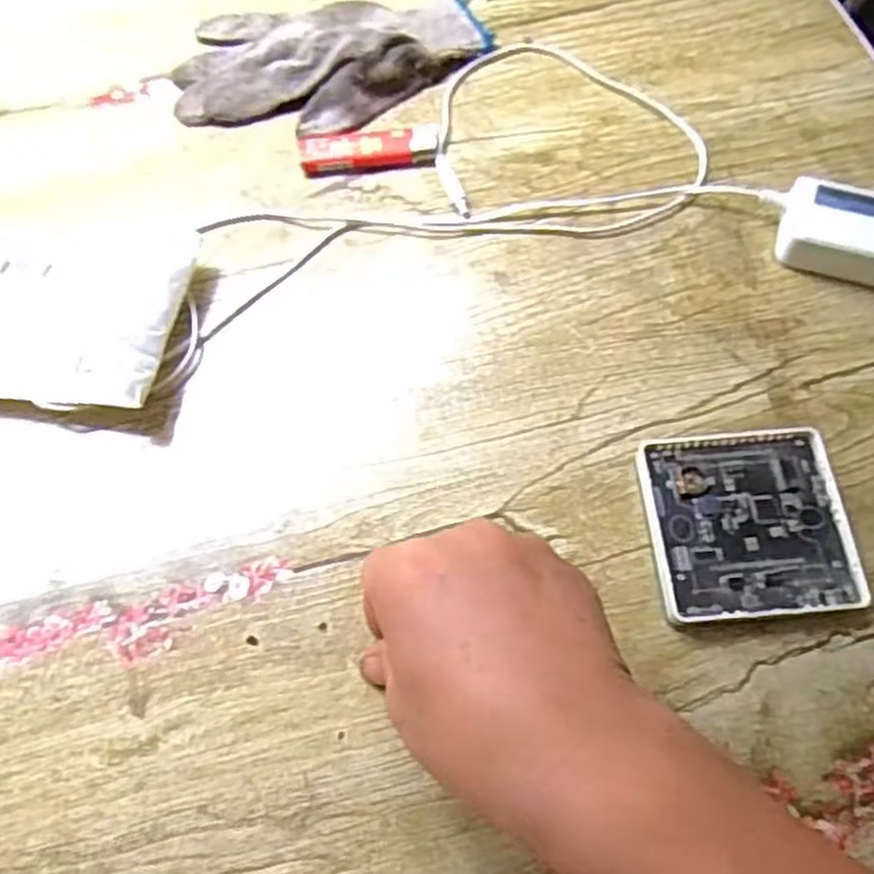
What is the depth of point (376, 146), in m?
0.460
